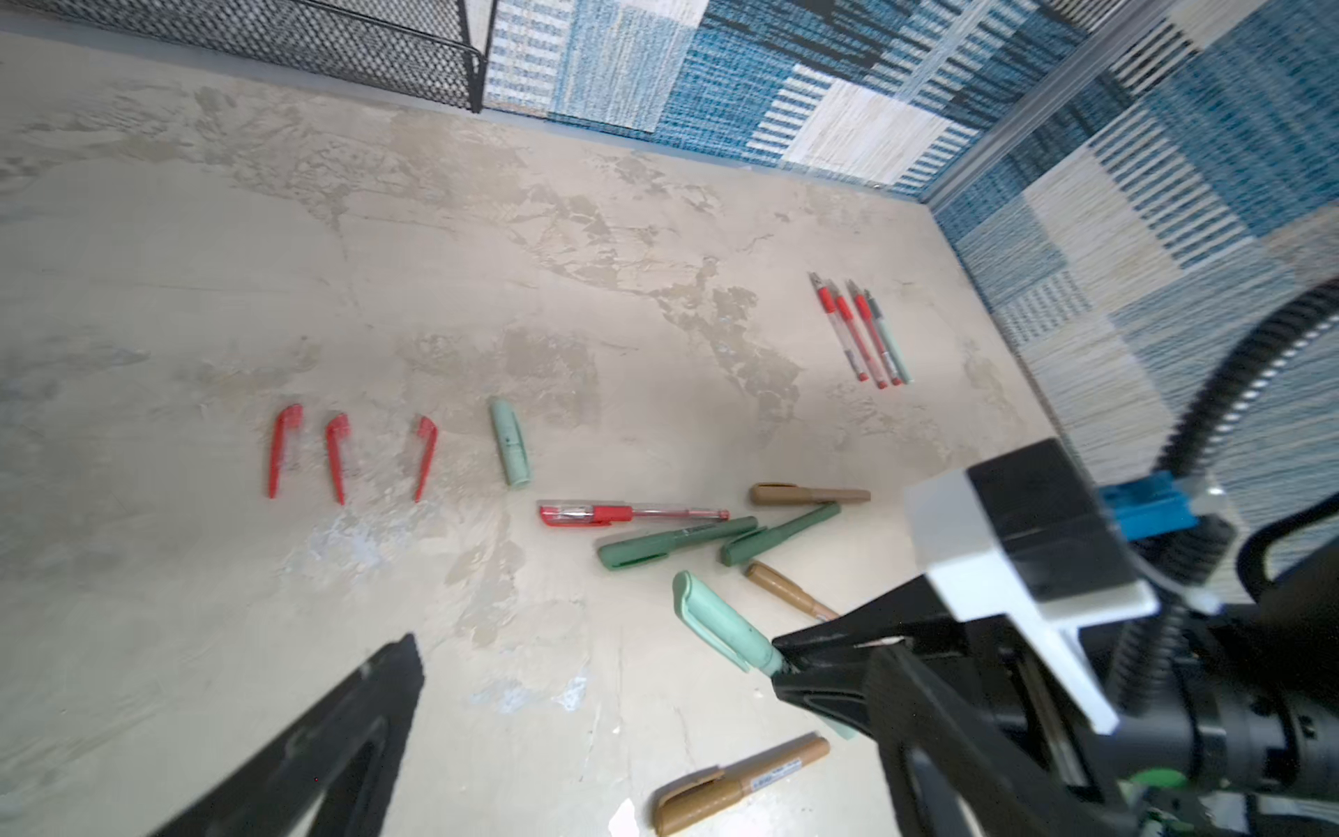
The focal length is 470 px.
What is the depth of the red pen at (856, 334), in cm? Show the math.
Real size ≈ 13.6 cm
Opposite edges: (829, 282), (884, 388)
Apparent size = √((884 - 829)² + (388 - 282)²) = 119 px
Distance = focal length × real size / apparent size = 470 × 13.6 / 119 = 53.7 cm
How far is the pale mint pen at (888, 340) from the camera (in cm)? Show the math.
Real size ≈ 12.5 cm
Opposite edges: (865, 290), (909, 384)
Apparent size = √((909 - 865)² + (384 - 290)²) = 104 px
Distance = focal length × real size / apparent size = 470 × 12.5 / 104 = 56.5 cm
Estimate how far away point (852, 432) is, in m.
0.484
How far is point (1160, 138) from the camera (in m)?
0.595
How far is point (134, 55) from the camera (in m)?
0.332
